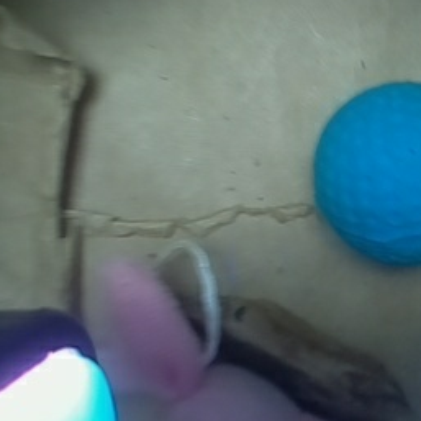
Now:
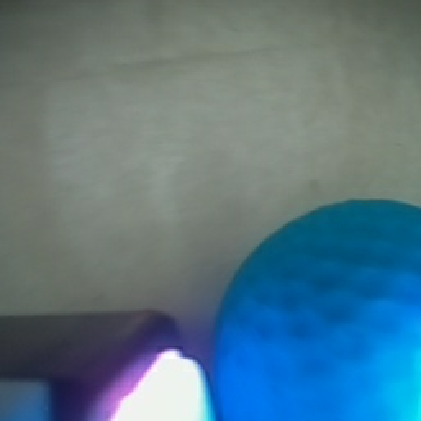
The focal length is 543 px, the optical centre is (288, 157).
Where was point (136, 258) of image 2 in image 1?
[252, 97]
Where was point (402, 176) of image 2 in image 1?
[418, 63]
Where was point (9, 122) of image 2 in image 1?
[183, 9]
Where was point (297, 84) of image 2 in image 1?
[358, 0]
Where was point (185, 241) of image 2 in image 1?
[281, 90]
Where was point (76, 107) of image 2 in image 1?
[223, 3]
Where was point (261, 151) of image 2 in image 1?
[331, 40]
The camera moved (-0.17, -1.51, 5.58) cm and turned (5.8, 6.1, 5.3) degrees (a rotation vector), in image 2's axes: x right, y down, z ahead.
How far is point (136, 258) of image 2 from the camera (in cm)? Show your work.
Same point in image 1: (252, 97)
Lens distortion: small
Corrected for the turn = (252, 97) rotated by (-5.8, -6.1, -5.3) degrees = (191, 158)
Parallax in y = 158 − 258 = -100 px
Pixels from centre = 158 − 157 = 1 px
Depth = (focal length × move down − pixels from centre × move ahead) / parallax = (543 × (-1.51) − 1 × 5.58) / (-100) = (-819.93 − 5.58) / (-100) = -825.51 / (-100) = 8.3 cm
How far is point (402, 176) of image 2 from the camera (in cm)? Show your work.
Same point in image 1: (418, 63)
Lens distortion: small
Corrected for the turn = (418, 63) rotated by (-5.8, -6.1, -5.3) degrees = (351, 111)
Parallax in y = 111 − 176 = -65 px
Pixels from centre = 111 − 157 = -46 px
Depth = (focal length × move down − pixels from centre × move ahead) / parallax = (543 × (-1.51) − (-46) × 5.58) / (-65) = (-819.93 − (-256.68)) / (-65) = -563.25 / (-65) = 8.7 cm
